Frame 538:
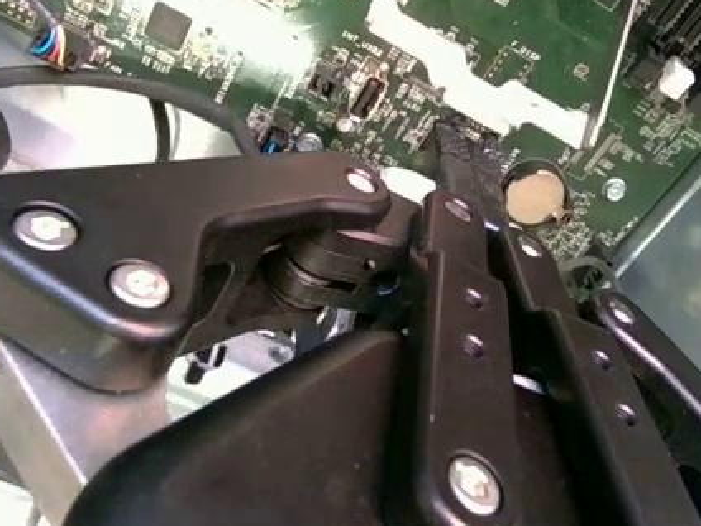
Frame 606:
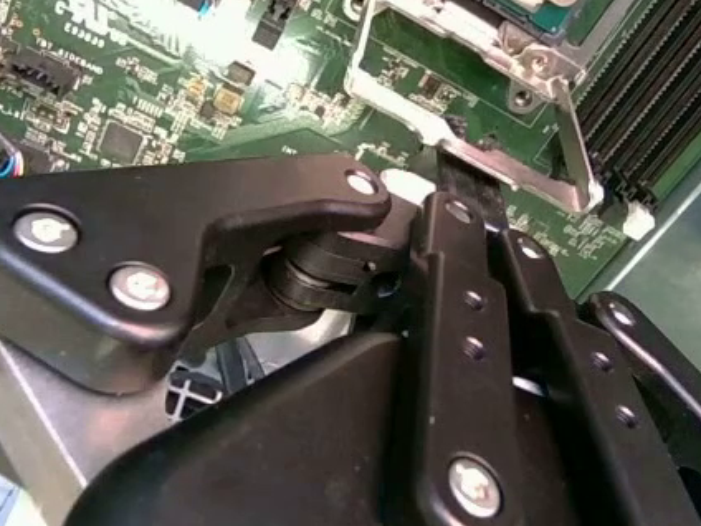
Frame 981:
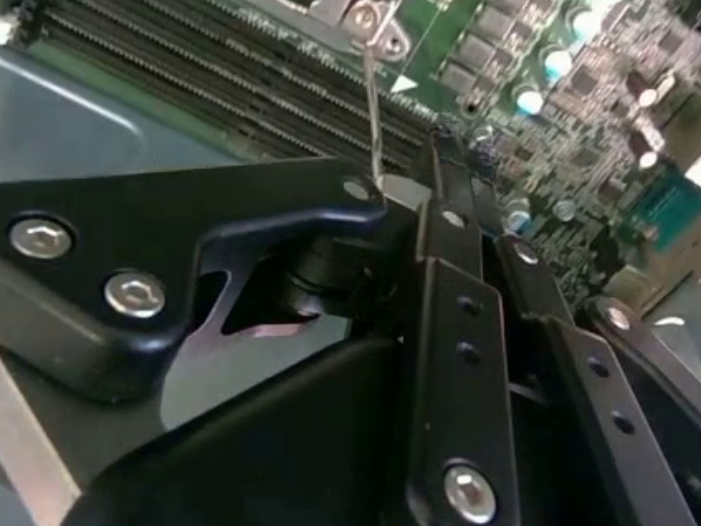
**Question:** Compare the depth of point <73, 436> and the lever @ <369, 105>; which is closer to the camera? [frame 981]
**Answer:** point <73, 436>

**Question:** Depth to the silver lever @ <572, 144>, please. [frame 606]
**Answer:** 18.8 cm

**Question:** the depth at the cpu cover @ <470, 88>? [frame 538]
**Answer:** 19.1 cm

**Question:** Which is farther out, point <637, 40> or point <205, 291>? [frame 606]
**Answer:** point <637, 40>

